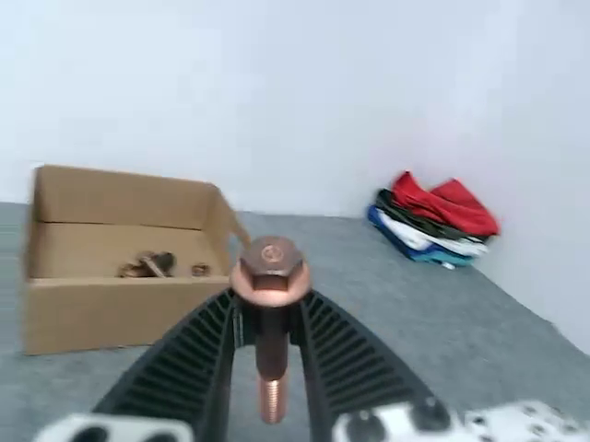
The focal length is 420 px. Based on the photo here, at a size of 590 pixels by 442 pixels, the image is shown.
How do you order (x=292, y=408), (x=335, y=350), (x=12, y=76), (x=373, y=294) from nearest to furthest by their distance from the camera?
(x=335, y=350) < (x=292, y=408) < (x=12, y=76) < (x=373, y=294)

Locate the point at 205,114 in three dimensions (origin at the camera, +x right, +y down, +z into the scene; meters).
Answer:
(-0.109, -0.132, 0.515)

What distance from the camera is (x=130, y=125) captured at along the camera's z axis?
48.0cm

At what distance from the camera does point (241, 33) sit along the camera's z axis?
1.585ft

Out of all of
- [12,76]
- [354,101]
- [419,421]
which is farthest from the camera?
[354,101]

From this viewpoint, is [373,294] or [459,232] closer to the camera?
[373,294]

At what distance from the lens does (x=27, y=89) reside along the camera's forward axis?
1.347 ft

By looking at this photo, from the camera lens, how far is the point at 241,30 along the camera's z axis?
0.482 metres

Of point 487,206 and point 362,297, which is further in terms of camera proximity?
point 487,206

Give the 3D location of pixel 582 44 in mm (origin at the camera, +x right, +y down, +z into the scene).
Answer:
(417, -255, 598)

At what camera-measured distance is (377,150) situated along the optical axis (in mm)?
692

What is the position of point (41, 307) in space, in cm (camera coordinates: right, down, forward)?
(-17.2, 5.9, 28.6)

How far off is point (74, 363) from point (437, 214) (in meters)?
0.578

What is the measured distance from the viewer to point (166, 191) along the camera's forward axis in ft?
1.583

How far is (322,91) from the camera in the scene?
1.899 feet

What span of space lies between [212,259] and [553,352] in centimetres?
48.1

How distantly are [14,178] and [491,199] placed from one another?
693 millimetres

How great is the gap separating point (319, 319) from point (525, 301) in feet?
2.215

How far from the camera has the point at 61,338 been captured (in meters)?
0.307

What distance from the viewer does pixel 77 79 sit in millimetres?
430

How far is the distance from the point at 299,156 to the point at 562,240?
0.415 metres

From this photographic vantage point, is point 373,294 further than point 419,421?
Yes

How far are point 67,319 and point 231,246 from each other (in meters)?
0.243
